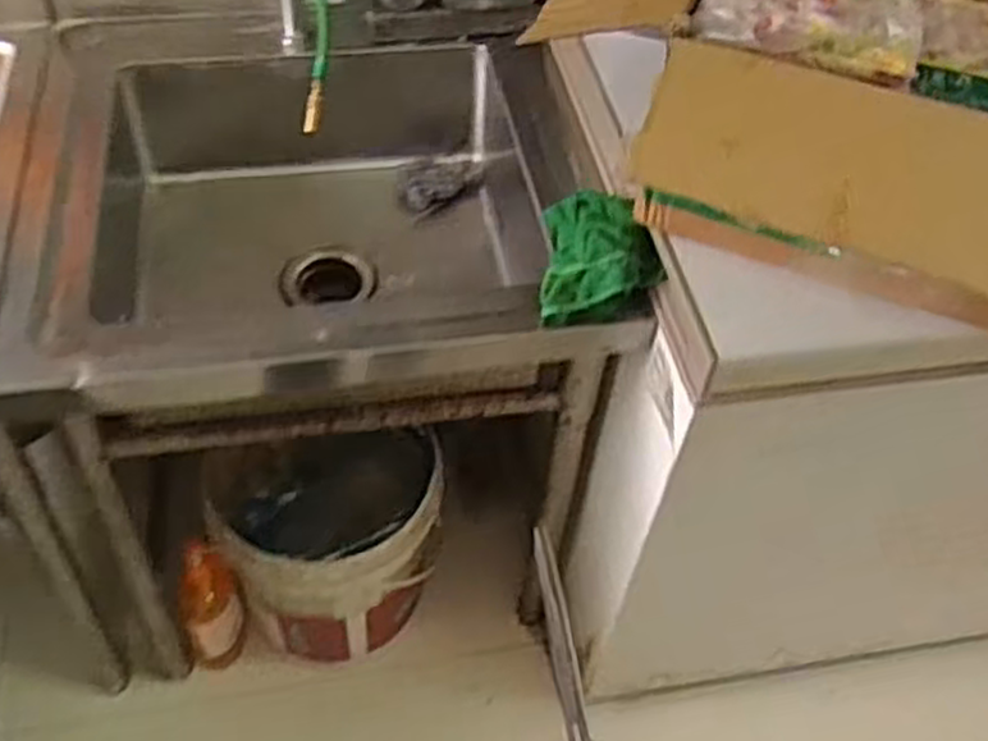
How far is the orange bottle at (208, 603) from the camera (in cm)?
140.1
